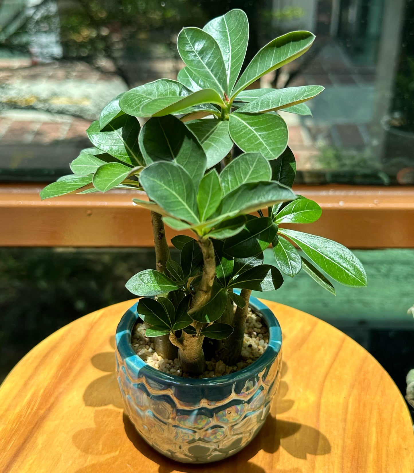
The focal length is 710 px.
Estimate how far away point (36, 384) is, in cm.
60.8
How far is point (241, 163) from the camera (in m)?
0.424
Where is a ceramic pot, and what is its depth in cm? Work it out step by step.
Position in the image: (198, 400)
Edges: (124, 402), (273, 395)
Span in the image = sqrt((273 - 124)^2 + (402 - 395)^2) = 149 px
Actual span ≈ 10.6 cm
Depth = focal length * actual span / span in the image = 710 * 10.6 / 149 = 50.5 cm
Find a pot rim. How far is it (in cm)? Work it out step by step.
Position in the image: (197, 381)
Edges: (119, 354), (281, 346)
Span in the image = sqrt((281 - 119)^2 + (354 - 346)^2) = 162 px
Actual span ≈ 11.8 cm
Depth = focal length * actual span / span in the image = 710 * 11.8 / 162 = 51.7 cm
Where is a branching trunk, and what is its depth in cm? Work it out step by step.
Position in the image: (160, 266)
Edges: (158, 214), (166, 358)
Span in the image = sqrt((166 - 158)^2 + (358 - 214)^2) = 144 px
Actual span ≈ 10.8 cm
Depth = focal length * actual span / span in the image = 710 * 10.8 / 144 = 53.3 cm
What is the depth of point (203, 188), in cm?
42.2
